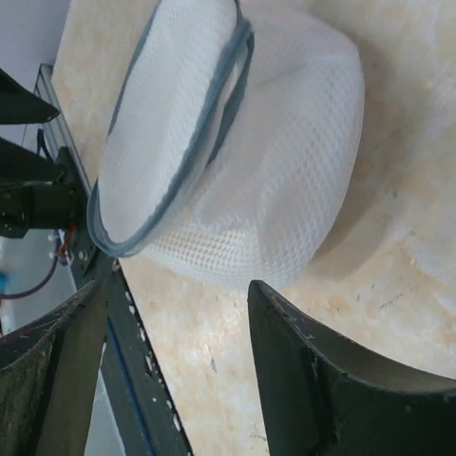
- the laundry bag near (217, 195) distance along gripper axis: 0.06m.
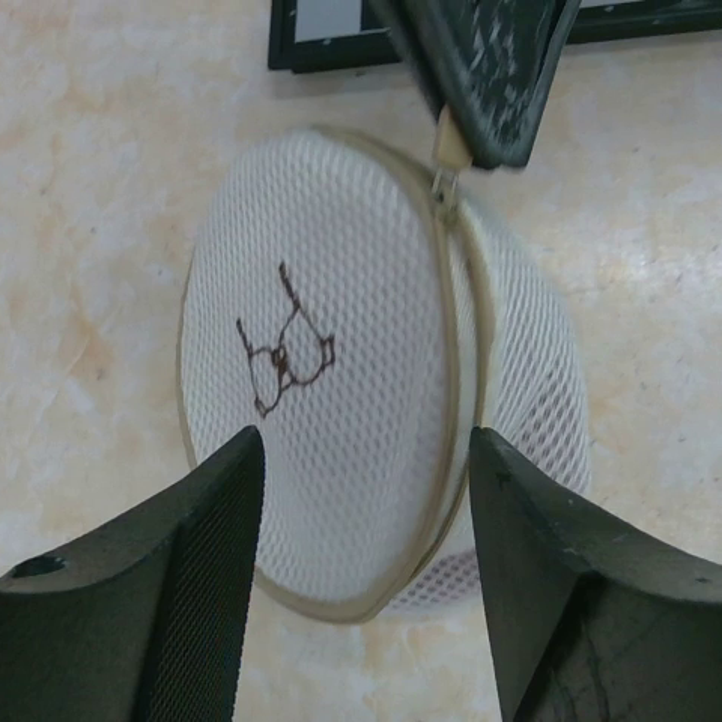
- the brown bra drawing near (297, 376) distance along gripper axis: 0.05m.
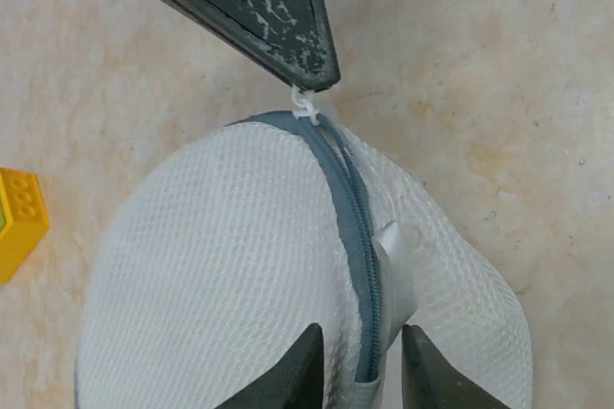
- the yellow block near (5, 224) distance along gripper axis: 0.24m.
